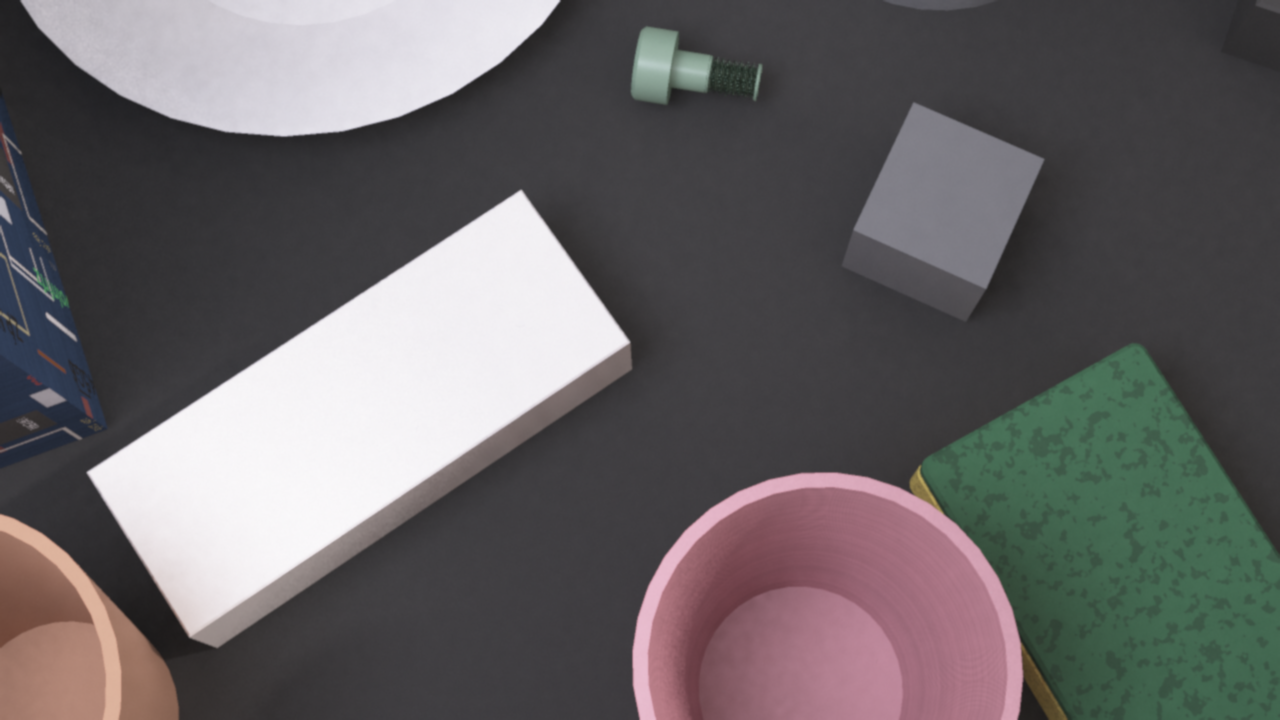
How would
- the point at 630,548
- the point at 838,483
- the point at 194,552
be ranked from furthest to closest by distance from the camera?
the point at 630,548
the point at 194,552
the point at 838,483

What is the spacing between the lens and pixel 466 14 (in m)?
0.467

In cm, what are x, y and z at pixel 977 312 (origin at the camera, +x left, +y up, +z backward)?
(-8.6, 1.2, -45.8)

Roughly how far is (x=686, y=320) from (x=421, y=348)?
0.233 feet

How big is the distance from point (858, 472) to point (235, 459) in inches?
5.99

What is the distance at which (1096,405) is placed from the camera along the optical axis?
0.427 m

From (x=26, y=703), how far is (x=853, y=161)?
0.247 meters

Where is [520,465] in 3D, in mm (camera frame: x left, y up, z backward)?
(30, -26, -450)

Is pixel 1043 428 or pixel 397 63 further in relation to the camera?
pixel 397 63

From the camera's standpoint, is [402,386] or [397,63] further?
[397,63]

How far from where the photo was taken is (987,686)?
37.2 cm

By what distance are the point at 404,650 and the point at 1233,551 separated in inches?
7.82

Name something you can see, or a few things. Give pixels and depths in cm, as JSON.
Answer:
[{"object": "block", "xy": [362, 421], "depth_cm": 42.5}]

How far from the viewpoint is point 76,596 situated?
1.323ft

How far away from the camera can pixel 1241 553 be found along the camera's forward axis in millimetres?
418

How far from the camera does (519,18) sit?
46.1cm

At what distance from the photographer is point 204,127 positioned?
1.552 ft

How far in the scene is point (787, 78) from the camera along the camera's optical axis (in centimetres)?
47.5
